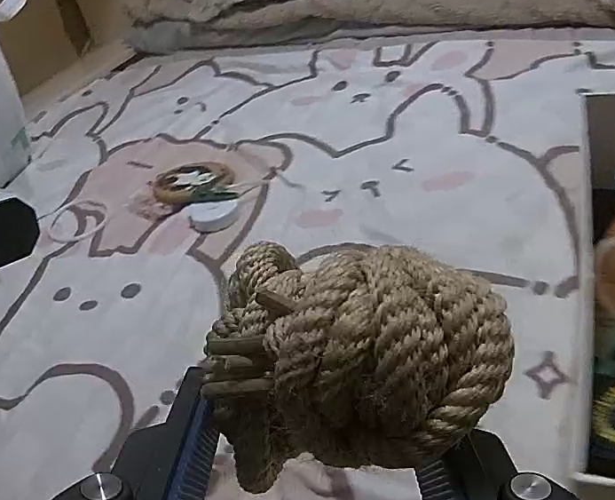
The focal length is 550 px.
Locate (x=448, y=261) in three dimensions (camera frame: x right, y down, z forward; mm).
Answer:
(108, 9, 411)

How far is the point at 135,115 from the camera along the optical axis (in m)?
0.846

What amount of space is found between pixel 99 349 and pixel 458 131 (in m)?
0.419

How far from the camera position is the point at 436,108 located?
0.618 metres

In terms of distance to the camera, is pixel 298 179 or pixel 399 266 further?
pixel 298 179

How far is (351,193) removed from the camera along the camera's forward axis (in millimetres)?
533

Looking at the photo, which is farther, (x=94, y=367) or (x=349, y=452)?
(x=94, y=367)

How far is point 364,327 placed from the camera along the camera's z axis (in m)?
0.083

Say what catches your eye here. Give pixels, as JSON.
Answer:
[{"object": "knotted rope ball", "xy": [372, 345]}]

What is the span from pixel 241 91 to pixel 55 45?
0.702 meters

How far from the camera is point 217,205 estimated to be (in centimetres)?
56.1

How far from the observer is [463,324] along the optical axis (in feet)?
0.268

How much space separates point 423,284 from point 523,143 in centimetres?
48.7

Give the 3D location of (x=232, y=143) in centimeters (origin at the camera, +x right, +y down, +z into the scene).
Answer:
(-9.8, -13.8, 69.7)

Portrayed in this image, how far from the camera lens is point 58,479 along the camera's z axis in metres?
0.323

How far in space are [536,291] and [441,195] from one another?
150 millimetres

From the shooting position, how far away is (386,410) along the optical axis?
0.078 meters

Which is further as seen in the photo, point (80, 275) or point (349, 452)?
point (80, 275)
